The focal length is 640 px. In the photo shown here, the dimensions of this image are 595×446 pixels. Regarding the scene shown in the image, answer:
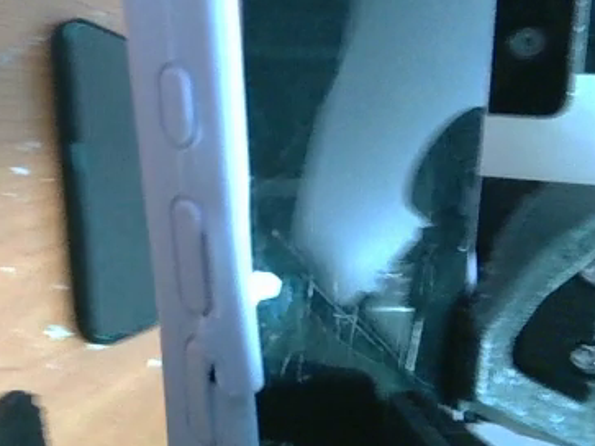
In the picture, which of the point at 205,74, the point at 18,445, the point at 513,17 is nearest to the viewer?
the point at 205,74

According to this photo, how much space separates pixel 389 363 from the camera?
0.101 meters

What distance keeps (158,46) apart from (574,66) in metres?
0.149

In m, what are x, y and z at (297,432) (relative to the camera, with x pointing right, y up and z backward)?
(0.000, -0.027, -0.085)

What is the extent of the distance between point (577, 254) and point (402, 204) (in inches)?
2.54

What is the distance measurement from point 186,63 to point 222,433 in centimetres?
4.2

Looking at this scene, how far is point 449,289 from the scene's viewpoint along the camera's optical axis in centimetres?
11.5

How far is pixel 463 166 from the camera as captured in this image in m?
0.112

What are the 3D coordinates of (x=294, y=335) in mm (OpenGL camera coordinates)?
(-1, -14, -84)

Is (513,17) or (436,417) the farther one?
(513,17)

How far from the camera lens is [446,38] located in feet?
0.338

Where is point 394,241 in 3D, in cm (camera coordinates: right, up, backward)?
(1.4, -0.3, -10.2)

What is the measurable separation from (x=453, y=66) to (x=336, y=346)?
0.159ft

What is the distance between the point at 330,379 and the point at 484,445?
0.071ft

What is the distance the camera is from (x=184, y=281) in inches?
2.72

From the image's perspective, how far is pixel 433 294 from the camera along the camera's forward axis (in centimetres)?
11.1

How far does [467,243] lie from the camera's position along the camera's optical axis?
0.118 metres

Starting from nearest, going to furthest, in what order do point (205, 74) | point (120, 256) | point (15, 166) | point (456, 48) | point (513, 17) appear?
1. point (205, 74)
2. point (456, 48)
3. point (513, 17)
4. point (15, 166)
5. point (120, 256)

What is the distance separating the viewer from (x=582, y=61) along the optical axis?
0.598 feet

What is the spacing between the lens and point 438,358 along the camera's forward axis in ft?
0.369

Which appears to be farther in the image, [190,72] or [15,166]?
[15,166]

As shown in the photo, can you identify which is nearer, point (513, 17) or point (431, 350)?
point (431, 350)
